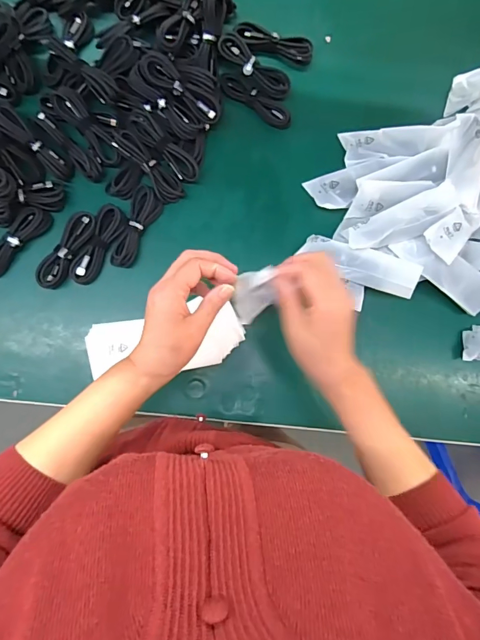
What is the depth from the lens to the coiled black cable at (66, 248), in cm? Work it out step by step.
Opposite edges: (91, 213), (41, 287)
Real span across the line of sight ≈ 11.5 cm
Span in the image = √((91 − 41)² + (287 − 213)²) = 89 px
Focal length ≈ 400 px
Distance = focal length × real span ÷ span in the image = 400 × 11.5 ÷ 89 = 51.7 cm
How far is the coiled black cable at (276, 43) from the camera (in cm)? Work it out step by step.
Opposite edges: (233, 31), (312, 53)
Real span across the line of sight ≈ 11.5 cm
Span in the image = √((312 − 233)² + (53 − 31)²) = 82 px
Distance = focal length × real span ÷ span in the image = 400 × 11.5 ÷ 82 = 56.1 cm
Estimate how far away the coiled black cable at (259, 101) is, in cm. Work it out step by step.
Opposite edges: (219, 80), (290, 121)
Real span across the line of sight ≈ 11.5 cm
Span in the image = √((290 − 219)² + (121 − 80)²) = 82 px
Distance = focal length × real span ÷ span in the image = 400 × 11.5 ÷ 82 = 56.1 cm
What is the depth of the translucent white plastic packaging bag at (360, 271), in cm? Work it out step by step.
Opposite edges: (300, 248), (417, 283)
Real span across the line of sight ≈ 15.8 cm
Span in the image = √((417 − 300)² + (283 − 248)²) = 122 px
Distance = focal length × real span ÷ span in the image = 400 × 15.8 ÷ 122 = 51.8 cm
